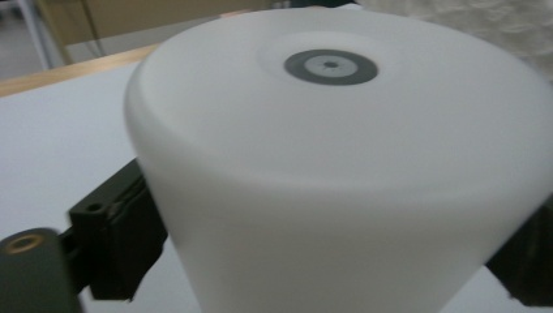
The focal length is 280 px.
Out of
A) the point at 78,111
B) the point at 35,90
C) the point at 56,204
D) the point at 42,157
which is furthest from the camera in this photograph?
the point at 35,90

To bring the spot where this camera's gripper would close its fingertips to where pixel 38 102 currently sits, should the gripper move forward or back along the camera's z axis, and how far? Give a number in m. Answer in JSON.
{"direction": "forward", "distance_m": 0.160}

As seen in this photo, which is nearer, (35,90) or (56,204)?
(56,204)

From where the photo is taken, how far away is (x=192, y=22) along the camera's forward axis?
5.304ft

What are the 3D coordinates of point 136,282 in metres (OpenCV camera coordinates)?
(-0.038, 0.035, 0.076)

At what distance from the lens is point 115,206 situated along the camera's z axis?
0.067m

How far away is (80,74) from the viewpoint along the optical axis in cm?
34.9

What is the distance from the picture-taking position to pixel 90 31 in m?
1.260

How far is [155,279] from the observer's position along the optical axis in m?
0.147

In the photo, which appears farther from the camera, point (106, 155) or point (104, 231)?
point (106, 155)

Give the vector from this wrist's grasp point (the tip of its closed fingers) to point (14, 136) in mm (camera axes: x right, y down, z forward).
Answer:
(-226, -23, 120)

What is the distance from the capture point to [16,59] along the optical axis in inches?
68.70

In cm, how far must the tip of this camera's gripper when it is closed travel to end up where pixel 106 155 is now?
17.3

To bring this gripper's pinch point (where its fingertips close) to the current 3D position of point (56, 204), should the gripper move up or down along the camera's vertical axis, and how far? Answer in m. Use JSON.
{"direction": "down", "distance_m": 0.024}

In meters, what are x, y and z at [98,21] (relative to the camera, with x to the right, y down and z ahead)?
(-0.789, -0.601, 1.252)

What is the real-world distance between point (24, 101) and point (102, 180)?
16.4 centimetres

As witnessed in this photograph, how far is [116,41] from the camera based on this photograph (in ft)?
4.621

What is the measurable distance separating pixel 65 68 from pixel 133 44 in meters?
1.296

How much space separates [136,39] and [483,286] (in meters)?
1.716

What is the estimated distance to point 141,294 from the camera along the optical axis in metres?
0.142

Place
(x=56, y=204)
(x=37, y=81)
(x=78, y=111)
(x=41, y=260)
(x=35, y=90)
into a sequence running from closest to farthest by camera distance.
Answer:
(x=41, y=260), (x=56, y=204), (x=78, y=111), (x=35, y=90), (x=37, y=81)

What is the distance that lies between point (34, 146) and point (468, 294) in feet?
1.019

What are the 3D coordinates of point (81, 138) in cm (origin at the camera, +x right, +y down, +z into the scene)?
(-15.9, -1.4, 23.1)

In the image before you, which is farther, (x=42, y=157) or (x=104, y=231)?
(x=42, y=157)

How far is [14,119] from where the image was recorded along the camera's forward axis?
0.250 m

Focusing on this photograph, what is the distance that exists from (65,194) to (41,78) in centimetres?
24.3
